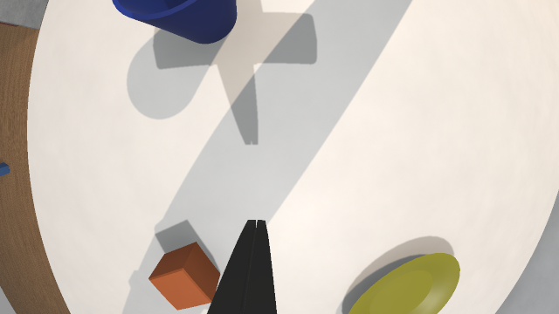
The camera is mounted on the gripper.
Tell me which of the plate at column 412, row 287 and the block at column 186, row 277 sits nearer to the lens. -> The block.
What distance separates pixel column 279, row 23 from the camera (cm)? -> Approximately 17.3 centimeters.
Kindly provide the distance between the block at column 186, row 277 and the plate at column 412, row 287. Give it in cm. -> Approximately 27.4 centimeters.
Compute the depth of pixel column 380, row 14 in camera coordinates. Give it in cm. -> Approximately 17.2 centimeters.
